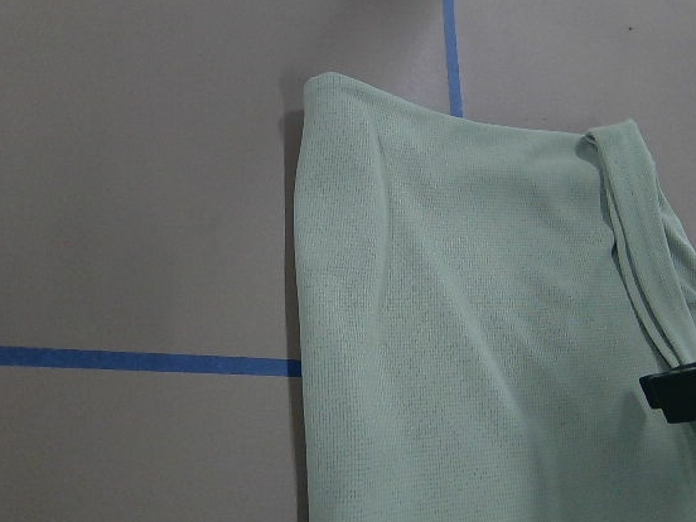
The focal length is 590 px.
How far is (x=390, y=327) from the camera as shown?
0.37 m

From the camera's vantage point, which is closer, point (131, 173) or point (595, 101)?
point (131, 173)

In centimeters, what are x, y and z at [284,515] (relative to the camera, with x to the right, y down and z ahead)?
(-3.5, 13.8, 32.1)

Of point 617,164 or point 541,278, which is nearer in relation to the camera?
point 541,278

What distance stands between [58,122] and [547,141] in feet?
1.15

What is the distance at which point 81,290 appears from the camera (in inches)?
12.91

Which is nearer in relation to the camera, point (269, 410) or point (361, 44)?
point (269, 410)

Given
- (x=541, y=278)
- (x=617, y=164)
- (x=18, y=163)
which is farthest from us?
(x=617, y=164)

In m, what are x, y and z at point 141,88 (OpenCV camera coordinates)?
(-0.134, -0.112, 0.378)

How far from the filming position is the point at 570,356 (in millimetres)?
402

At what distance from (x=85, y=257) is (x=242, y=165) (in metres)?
0.11

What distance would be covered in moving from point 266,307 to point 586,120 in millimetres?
314

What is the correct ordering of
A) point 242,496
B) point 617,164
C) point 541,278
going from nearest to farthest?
1. point 242,496
2. point 541,278
3. point 617,164

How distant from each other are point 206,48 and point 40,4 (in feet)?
0.35

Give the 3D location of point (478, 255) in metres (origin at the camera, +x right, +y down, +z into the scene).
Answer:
(0.091, -0.004, 0.409)

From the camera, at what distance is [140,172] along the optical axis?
1.182 feet

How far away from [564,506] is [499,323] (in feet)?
0.39

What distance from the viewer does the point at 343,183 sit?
392 millimetres

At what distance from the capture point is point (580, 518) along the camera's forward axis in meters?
0.37

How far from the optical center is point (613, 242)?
1.459 feet

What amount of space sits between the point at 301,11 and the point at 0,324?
0.968ft

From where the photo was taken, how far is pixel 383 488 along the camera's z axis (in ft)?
1.10

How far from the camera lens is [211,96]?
391mm
